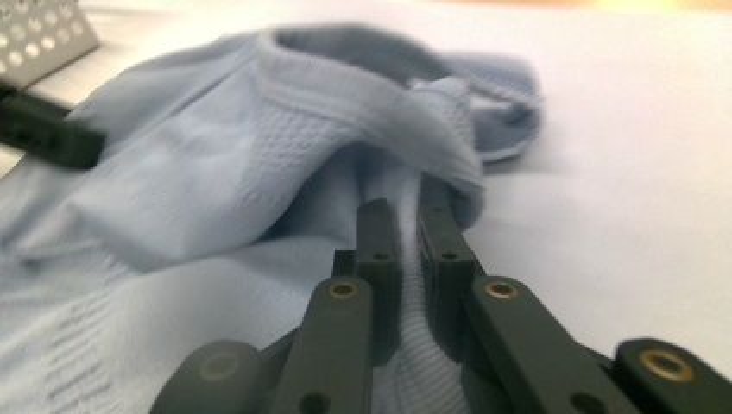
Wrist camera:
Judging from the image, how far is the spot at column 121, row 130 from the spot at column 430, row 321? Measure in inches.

7.3 inches

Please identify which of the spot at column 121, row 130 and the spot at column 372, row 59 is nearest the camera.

the spot at column 372, row 59

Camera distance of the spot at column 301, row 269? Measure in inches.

4.7 inches

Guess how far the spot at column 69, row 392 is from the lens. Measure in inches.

4.3 inches

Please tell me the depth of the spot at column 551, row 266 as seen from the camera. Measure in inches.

5.9 inches

